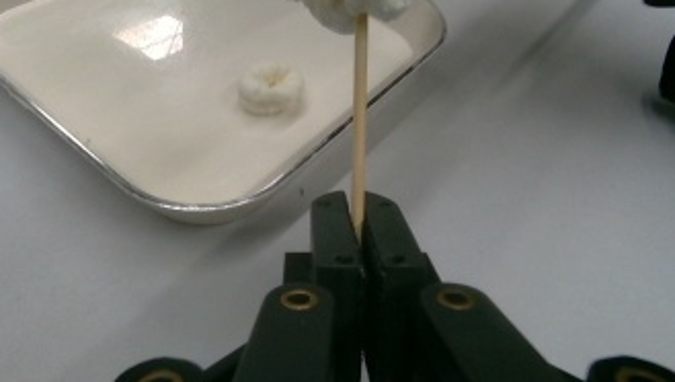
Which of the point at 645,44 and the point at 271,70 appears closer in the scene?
the point at 271,70

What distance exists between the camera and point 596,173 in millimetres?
175

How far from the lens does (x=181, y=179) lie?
0.453 feet

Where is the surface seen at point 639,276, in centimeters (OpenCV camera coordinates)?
(9.7, 2.8, 15.0)

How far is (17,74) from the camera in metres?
0.152

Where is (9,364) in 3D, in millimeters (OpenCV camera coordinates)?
(-79, 42, 99)

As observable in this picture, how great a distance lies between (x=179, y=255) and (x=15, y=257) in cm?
4.4

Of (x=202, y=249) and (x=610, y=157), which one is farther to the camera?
(x=610, y=157)

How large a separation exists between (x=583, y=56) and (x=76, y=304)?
0.237m

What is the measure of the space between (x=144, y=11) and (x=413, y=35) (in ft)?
0.380

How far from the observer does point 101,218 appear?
12.6cm

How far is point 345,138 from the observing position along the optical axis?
162 millimetres

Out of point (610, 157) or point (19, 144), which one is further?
point (610, 157)

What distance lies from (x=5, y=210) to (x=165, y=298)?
5.6cm

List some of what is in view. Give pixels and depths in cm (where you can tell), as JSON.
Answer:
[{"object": "tray", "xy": [76, 140], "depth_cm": 11.8}, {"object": "thin wooden skewer", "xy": [360, 111]}]

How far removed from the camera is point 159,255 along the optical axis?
0.403 ft

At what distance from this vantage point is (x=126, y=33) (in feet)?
0.574

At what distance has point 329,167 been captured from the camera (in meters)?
0.154
